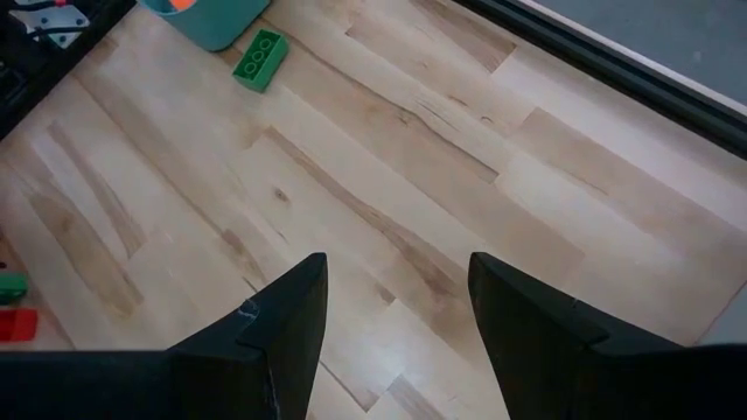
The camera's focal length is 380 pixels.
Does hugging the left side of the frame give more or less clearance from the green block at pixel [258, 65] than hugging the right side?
less

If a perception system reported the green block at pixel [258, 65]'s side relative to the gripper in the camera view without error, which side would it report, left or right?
left

